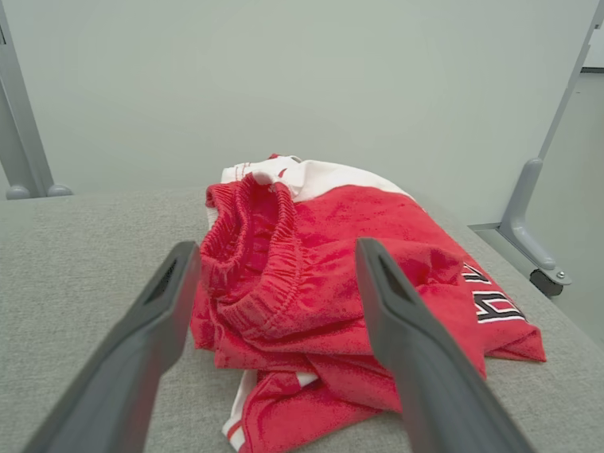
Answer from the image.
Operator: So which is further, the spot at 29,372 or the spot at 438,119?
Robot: The more distant is the spot at 438,119.
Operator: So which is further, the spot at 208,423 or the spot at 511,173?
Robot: The more distant is the spot at 511,173.
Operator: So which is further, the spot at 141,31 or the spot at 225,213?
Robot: The more distant is the spot at 141,31.
